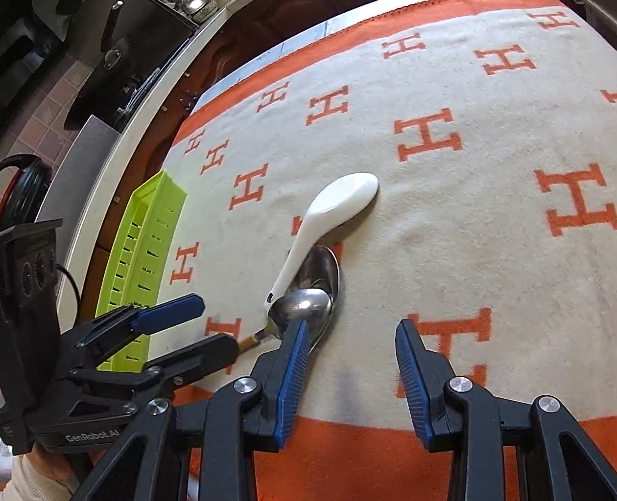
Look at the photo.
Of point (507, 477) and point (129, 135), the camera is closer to point (507, 477).
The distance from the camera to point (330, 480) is 14cm.
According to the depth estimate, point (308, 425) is 16cm from the camera.
